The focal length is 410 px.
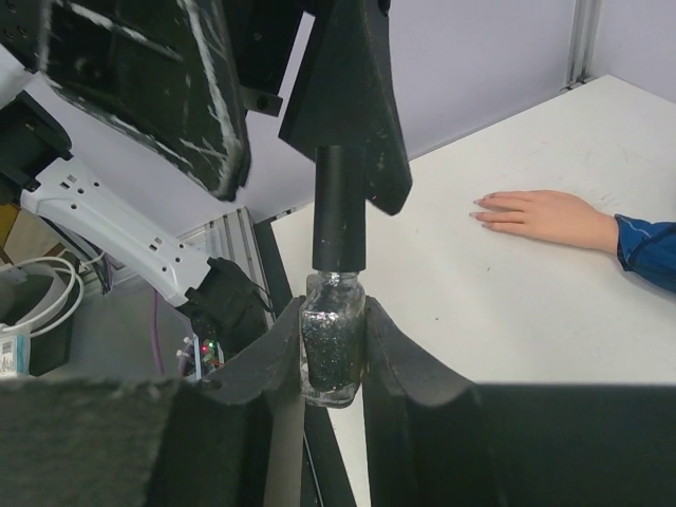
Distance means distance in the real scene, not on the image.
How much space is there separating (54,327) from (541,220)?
789mm

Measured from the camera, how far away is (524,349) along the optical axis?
1.573 ft

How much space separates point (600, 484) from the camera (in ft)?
0.097

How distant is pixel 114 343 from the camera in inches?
26.51

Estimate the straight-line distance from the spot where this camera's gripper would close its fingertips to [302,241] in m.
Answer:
0.566

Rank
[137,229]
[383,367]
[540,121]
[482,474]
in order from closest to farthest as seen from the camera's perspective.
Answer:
[482,474]
[383,367]
[137,229]
[540,121]

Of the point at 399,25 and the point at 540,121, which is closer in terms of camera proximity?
the point at 399,25

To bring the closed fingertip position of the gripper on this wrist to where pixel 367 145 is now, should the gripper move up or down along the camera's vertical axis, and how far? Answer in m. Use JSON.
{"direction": "up", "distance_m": 0.057}

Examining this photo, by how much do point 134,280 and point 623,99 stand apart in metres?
0.938

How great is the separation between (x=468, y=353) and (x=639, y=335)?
0.185m

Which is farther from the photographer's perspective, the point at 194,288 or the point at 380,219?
the point at 380,219

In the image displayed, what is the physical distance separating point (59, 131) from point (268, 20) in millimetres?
361

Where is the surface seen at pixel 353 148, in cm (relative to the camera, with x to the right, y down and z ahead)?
(0.4, -3.0, 11.4)

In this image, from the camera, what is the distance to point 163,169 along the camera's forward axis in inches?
28.32

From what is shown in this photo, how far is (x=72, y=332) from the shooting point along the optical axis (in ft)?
2.342

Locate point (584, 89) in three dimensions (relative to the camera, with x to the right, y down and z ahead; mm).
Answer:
(460, -317, 764)

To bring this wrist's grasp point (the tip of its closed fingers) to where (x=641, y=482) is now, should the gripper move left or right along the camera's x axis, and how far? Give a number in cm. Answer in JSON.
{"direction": "right", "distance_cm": 2.3}

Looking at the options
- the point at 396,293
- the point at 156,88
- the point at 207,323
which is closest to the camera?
the point at 156,88

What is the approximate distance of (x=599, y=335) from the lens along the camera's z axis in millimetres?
465

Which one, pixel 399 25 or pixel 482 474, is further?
pixel 399 25

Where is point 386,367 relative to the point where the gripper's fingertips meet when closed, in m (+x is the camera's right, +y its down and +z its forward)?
(0.011, 0.005, -0.063)

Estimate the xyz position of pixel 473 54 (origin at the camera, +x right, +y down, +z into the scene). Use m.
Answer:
(0.246, -0.374, 0.749)

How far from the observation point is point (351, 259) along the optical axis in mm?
115

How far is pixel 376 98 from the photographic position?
0.452ft

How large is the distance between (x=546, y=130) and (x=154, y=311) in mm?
742

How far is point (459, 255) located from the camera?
0.595m

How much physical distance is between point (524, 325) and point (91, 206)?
19.87 inches
